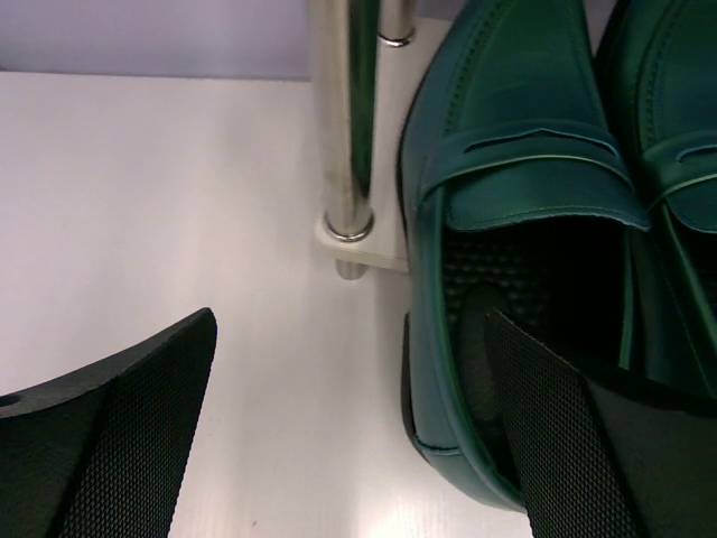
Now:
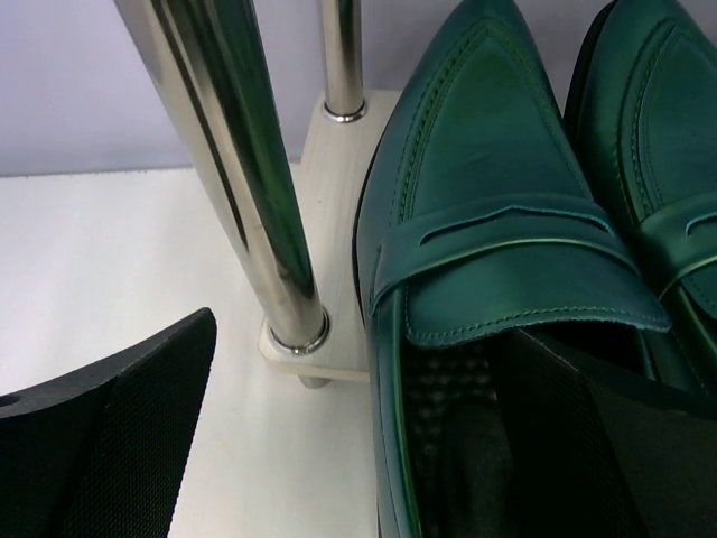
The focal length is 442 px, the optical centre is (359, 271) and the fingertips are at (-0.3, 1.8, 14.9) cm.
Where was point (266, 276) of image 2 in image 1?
[339, 166]
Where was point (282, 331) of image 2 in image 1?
[338, 219]
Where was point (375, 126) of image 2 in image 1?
[424, 51]
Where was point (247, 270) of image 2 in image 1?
[324, 158]
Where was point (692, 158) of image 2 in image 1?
[696, 101]
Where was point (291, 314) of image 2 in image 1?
[349, 205]
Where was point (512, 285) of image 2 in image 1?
[533, 186]
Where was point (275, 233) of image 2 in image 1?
[355, 129]
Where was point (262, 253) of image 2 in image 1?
[342, 144]
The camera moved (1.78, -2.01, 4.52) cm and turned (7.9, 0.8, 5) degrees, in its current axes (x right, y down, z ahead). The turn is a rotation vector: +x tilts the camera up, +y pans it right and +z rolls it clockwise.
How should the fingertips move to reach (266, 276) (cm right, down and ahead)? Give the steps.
Same point in image 1: (339, 166)
Lens distortion: small
With the camera's turn undone = (339, 166) rotated by (-7.9, -0.8, -5) degrees = (327, 231)
Disparity in x = 327 - 266 = 61 px
Pixels from centre = 327 - 359 = -32 px
Depth = (focal length * move right - pixels from centre * move ahead) / disparity = (442 * 1.78 - (-32) * 4.52) / 61 = (786.76 - (-144.64)) / 61 = 931.4 / 61 = 15.3 cm
Right of the camera = (x - centre x) * depth / focal length = (266 - 359) * 15.3 / 442 = -3.2 cm
Down from the camera = (y - centre y) * depth / focal length = (276 - 271) * 15.3 / 442 = 0.2 cm
From the fingertips = (right, down, depth) - fingertips = (-3.2, 0.2, 15.3) - (-0.3, 1.8, 14.9) = (-2.9, -1.6, 0.4) cm
Between the fingers? no
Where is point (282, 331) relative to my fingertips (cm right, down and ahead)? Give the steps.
Same point in image 1: (338, 219)
Lens distortion: small
With the camera's turn undone = (338, 219) rotated by (-7.9, -0.8, -5) degrees = (330, 282)
Disparity in y = 282 - 331 = -49 px
Pixels from centre = 282 - 271 = 11 px
Depth = (focal length * move down - pixels from centre * move ahead) / disparity = (442 * (-2.01) - 11 * 4.52) / (-49) = (-888.42 - 49.72) / (-49) = -938.14 / (-49) = 19.1 cm
Right of the camera = (x - centre x) * depth / focal length = (282 - 359) * 19.1 / 442 = -3.3 cm
Down from the camera = (y - centre y) * depth / focal length = (331 - 271) * 19.1 / 442 = 2.6 cm
From the fingertips = (right, down, depth) - fingertips = (-3.3, 2.6, 19.1) - (-0.3, 1.8, 14.9) = (-3.0, 0.8, 4.2) cm
Between the fingers? no
